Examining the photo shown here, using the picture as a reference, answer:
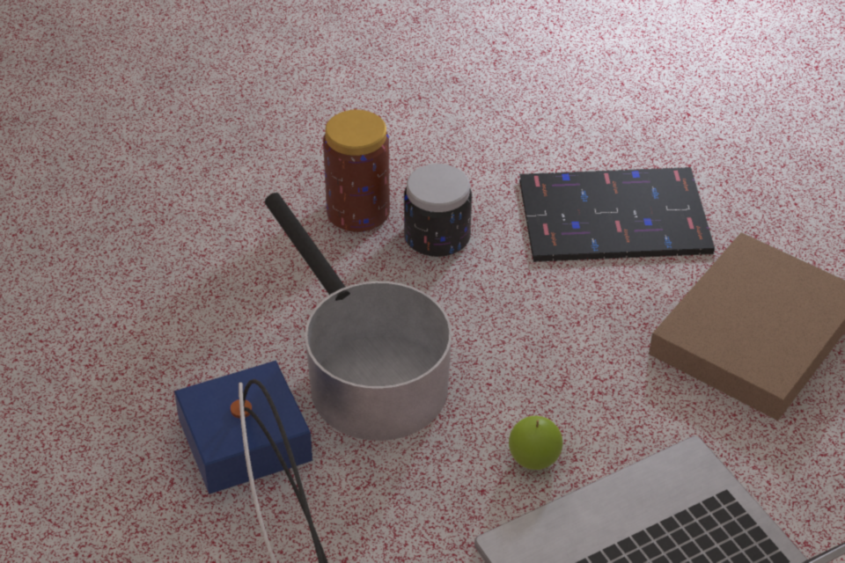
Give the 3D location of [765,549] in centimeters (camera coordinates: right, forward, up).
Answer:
(37.1, 164.0, -29.0)

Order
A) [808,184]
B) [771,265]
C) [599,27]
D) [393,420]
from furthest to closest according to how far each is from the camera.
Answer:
[599,27] > [808,184] > [771,265] > [393,420]

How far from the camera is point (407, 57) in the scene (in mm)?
2287

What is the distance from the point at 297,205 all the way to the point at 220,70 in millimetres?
327

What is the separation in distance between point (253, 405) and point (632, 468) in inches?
17.15

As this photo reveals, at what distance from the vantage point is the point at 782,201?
2061mm

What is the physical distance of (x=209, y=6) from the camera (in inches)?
93.62

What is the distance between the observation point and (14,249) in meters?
1.985

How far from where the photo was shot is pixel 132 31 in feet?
7.645

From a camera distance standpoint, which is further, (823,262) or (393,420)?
(823,262)

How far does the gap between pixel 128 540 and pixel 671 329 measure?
0.686m

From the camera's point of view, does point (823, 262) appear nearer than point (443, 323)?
No

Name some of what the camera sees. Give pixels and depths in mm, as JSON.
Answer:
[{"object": "jar", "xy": [437, 210], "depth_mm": 1919}]

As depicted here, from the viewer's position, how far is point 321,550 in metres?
1.495

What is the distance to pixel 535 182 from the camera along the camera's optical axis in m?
2.069

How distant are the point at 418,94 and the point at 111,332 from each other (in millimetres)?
613

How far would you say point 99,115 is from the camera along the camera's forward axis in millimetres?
2183

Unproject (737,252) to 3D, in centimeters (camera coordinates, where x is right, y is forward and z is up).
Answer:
(40.1, 193.4, 3.8)
